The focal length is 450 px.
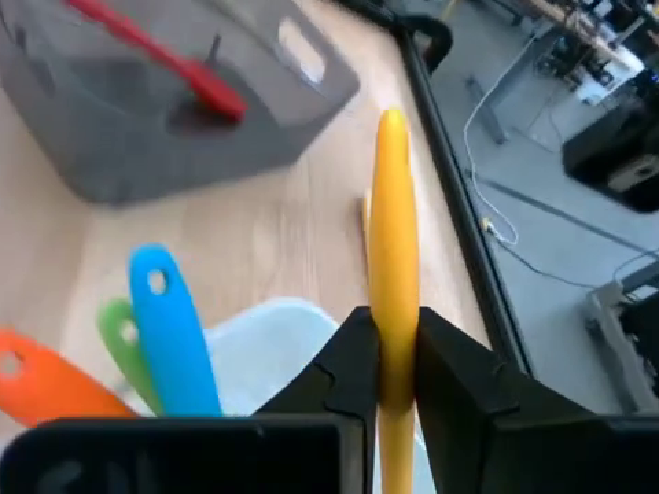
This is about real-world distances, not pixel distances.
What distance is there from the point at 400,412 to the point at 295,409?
0.039 metres

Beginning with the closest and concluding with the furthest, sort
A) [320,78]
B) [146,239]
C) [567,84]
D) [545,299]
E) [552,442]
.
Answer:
[552,442], [146,239], [320,78], [545,299], [567,84]

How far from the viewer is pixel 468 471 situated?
0.064 m

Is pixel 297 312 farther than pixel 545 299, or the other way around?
pixel 545 299

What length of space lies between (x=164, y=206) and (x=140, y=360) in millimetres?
169

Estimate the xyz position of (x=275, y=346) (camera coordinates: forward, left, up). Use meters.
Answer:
(0.192, 0.023, -0.043)

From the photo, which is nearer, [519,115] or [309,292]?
[309,292]

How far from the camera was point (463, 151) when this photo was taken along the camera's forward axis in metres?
2.712

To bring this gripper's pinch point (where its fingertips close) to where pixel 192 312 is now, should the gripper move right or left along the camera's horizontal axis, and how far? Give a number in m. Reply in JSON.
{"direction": "left", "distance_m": 0.055}

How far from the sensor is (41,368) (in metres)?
0.111

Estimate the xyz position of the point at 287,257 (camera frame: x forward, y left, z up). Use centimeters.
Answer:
(30.6, 2.8, -0.7)

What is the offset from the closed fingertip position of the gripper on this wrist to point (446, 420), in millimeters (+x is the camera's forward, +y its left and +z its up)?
(-35, -5, -9)

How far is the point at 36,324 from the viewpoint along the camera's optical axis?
0.207 metres

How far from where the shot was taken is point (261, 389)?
21.3 cm

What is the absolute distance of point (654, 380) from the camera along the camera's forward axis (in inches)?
79.65

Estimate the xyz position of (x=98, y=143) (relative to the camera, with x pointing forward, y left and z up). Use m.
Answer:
(0.208, 0.106, 0.047)

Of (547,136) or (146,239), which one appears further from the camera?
(547,136)

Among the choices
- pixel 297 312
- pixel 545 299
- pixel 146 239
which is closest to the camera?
pixel 297 312

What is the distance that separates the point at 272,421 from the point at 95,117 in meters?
0.205

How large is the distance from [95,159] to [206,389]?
14.1 centimetres

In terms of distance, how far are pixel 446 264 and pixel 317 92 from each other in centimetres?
18.2

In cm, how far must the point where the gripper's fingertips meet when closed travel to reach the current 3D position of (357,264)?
22.8

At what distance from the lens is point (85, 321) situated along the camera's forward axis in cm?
21.9

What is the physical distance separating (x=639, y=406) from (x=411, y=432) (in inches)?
99.60

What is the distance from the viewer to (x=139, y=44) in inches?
10.48

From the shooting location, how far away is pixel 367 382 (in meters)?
0.068

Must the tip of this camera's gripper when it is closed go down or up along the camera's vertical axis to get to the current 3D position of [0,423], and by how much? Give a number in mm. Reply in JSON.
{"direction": "down", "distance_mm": 51}
